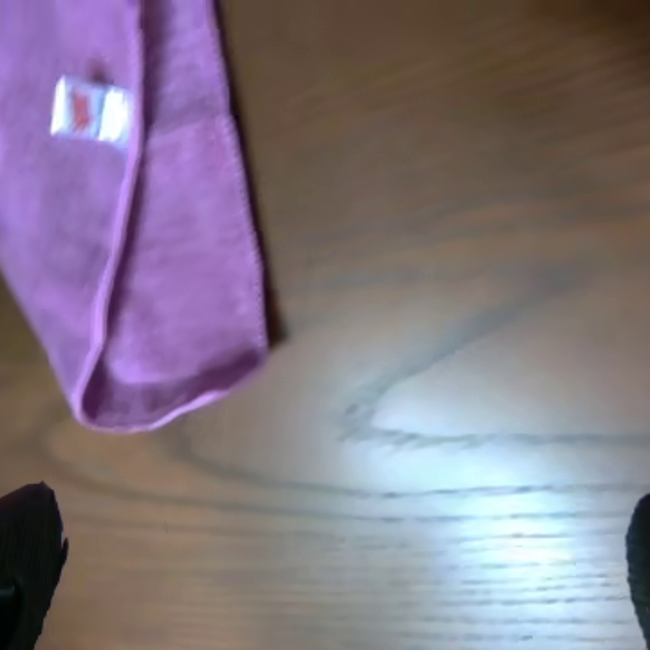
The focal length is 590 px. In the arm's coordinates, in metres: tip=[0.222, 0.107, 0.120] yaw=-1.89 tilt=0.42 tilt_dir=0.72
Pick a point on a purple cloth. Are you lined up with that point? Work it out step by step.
Purple cloth: pixel (118, 232)
Where the gripper would land: (471, 343)
Error right in the image ≈ -0.150 m
Error up in the image ≈ 0.037 m
Image right, in the arm's axes = (cos(yaw), sin(yaw)) = (cos(-1.89), sin(-1.89)) = (-0.314, -0.949)
Image up, in the arm's axes = (-sin(yaw), cos(yaw)) = (0.949, -0.314)
Move = error right × image right + error up × image up = -0.150 × (-0.314, -0.949) + 0.037 × (0.949, -0.314) = (0.082, 0.131) m
New position = tip + move = (0.222, 0.107) + (0.082, 0.131) = (0.304, 0.238) m
Distance to move = √(0.082² + 0.131²) = 0.155 m
Lined up (within 0.02 m)? 0.155 ≥ 0.02, so no
